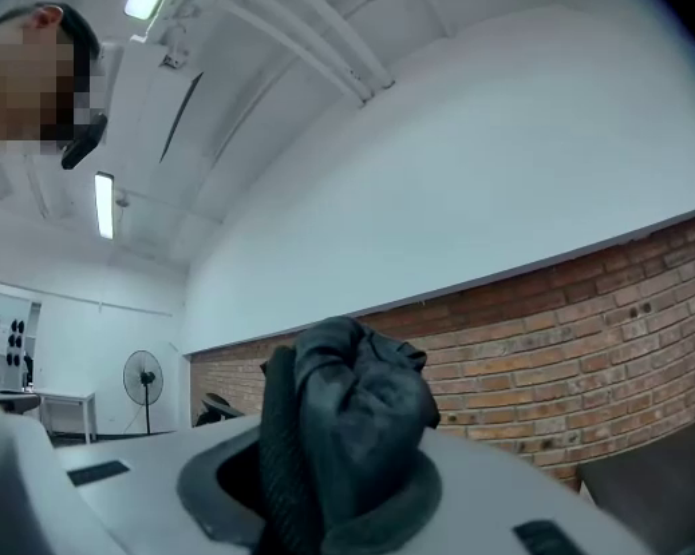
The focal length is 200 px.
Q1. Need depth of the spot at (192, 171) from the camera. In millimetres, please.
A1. 1741 millimetres.

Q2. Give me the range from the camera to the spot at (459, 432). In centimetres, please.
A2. 57 centimetres.

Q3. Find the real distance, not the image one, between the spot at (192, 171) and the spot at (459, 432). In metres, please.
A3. 2.95 metres.

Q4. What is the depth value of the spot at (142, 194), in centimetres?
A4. 163 centimetres.

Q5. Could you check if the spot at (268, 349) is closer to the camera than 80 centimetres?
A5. Nope.

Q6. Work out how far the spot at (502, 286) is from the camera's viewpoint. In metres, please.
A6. 0.65 metres.

